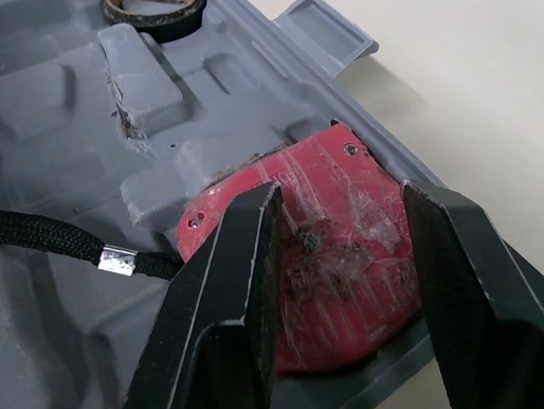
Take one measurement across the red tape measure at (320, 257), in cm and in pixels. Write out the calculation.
True size ≈ 5.4 cm
Edge pixels: (244, 166), (388, 338)
Size in the image = √((388 − 244)² + (338 − 166)²) = 224 px
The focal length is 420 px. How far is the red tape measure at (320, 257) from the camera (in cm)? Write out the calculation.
Depth = focal length × true size / size in the image = 420 × 5.4 / 224 = 10.1 cm
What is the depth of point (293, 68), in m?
0.138
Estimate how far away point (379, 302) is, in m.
0.092
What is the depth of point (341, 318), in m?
0.090
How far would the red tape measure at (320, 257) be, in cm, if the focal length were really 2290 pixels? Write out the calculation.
Depth = focal length × true size / size in the image = 2290 × 5.4 / 224 = 55.2 cm
